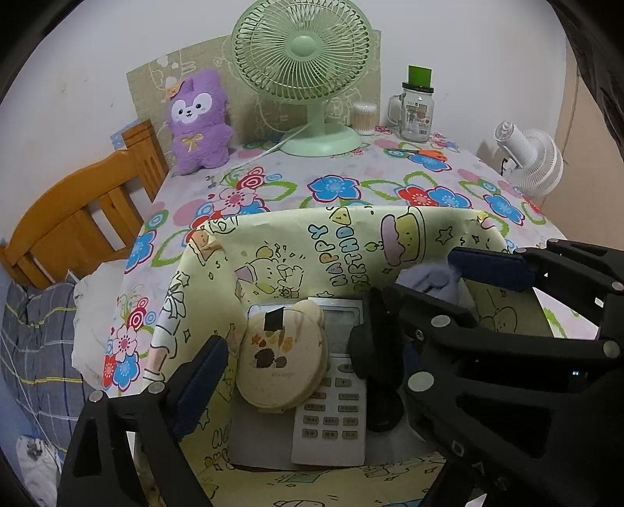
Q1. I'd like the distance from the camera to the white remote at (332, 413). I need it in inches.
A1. Its depth is about 5.0in.

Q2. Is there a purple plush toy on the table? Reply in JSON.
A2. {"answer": "yes"}

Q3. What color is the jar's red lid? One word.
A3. Green

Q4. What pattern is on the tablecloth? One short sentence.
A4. The tablecloth has a colorful flower pattern.

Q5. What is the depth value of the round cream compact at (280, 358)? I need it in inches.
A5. 5.8in from the camera.

